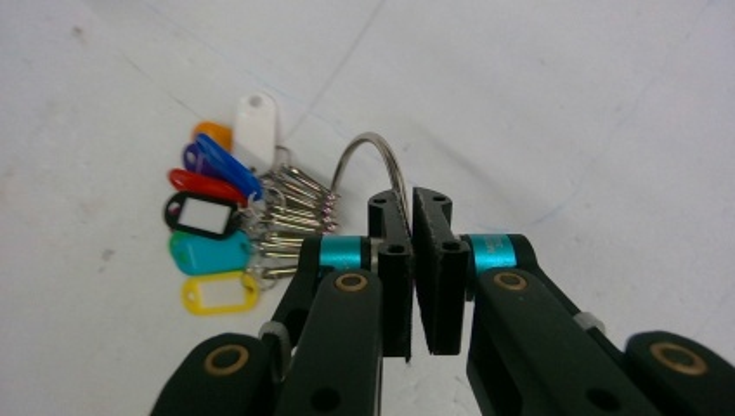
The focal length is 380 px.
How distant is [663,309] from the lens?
6.21 inches

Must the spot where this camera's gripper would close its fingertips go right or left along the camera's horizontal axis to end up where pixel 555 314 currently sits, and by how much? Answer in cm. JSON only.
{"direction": "right", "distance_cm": 2.1}

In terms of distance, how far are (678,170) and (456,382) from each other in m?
0.13

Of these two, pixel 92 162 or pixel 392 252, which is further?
pixel 92 162

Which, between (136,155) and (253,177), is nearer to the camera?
(253,177)

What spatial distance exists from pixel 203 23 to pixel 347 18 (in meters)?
0.09

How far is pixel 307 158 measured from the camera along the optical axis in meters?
0.20

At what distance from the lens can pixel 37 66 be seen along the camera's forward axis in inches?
9.63

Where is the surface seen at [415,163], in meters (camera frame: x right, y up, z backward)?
(0.024, 0.021, -0.185)

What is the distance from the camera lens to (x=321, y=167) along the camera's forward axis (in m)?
0.20

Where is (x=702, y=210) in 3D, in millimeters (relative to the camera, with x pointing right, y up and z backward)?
(141, -1, -157)

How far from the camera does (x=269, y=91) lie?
0.674ft

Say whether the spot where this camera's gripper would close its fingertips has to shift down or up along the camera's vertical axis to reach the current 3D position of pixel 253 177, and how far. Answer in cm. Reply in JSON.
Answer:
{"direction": "up", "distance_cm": 2.1}

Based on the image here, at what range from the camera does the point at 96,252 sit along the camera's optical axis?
224mm

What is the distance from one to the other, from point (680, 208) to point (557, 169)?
0.169 feet

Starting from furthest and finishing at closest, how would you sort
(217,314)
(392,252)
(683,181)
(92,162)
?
(92,162), (217,314), (683,181), (392,252)

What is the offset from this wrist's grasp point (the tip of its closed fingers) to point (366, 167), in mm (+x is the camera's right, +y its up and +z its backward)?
(-9, 27, -78)

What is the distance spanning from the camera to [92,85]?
233 mm

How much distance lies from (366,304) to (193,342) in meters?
0.18

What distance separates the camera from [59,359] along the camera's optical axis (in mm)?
225

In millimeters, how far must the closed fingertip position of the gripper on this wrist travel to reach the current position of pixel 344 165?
87

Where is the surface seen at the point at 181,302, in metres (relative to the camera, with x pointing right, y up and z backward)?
(-0.103, -0.053, -0.209)

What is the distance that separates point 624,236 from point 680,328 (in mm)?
43

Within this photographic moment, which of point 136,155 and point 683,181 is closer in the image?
point 683,181

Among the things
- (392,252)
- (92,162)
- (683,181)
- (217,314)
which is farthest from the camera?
(92,162)

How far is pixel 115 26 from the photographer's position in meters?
0.23

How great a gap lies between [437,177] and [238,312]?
12.6 cm
